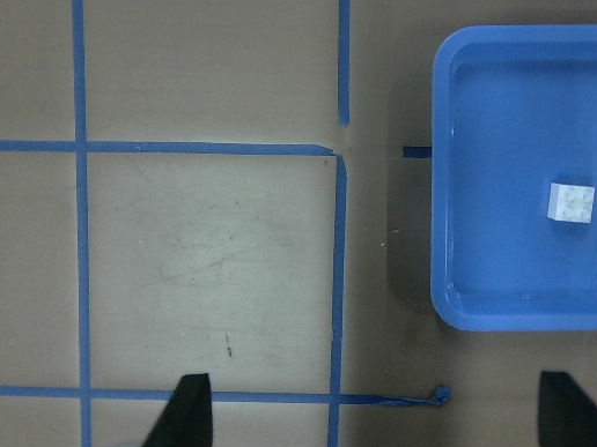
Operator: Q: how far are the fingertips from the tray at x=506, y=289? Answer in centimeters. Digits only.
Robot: 38.1
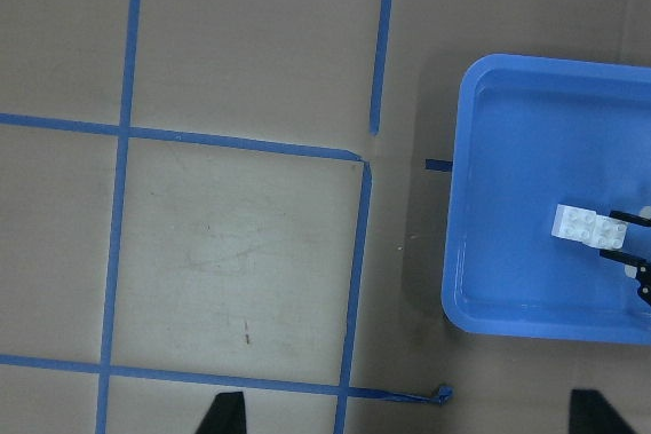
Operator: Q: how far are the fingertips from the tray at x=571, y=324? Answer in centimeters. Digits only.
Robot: 41.0
